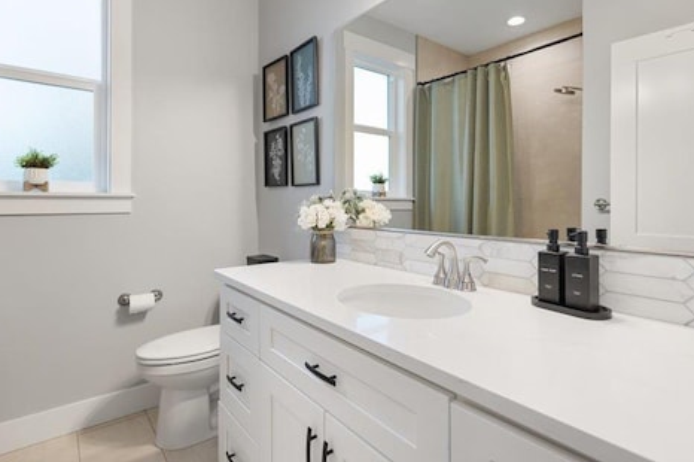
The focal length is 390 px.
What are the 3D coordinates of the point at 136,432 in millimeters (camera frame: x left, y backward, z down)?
(1042, -2017, 993)

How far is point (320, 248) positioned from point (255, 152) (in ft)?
3.60

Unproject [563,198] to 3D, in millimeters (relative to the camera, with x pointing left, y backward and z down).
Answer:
(-594, -1032, -91)

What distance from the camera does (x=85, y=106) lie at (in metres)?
2.05

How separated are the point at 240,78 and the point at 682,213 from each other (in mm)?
2340

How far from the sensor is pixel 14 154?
1.89 m

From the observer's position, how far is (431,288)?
122cm

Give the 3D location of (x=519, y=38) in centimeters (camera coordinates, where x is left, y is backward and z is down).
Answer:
(-52, -111, -58)

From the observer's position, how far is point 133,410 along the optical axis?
2.20 metres

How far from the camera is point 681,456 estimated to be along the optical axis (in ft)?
1.37

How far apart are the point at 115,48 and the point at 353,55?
1303 mm

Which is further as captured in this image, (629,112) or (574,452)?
(629,112)

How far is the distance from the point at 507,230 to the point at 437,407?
690mm

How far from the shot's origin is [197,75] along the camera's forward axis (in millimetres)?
2273

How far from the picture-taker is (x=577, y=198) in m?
1.00

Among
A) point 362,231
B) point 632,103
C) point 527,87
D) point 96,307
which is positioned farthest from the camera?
point 96,307

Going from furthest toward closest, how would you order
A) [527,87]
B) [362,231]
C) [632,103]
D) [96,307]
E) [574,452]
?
[96,307] → [362,231] → [527,87] → [632,103] → [574,452]

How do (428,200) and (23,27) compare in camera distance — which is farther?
(23,27)

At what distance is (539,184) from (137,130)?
6.68ft

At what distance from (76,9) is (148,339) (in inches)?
71.4

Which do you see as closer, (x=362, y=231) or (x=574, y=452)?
(x=574, y=452)

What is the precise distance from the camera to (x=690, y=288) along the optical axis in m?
0.81

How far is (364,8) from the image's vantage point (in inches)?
64.1
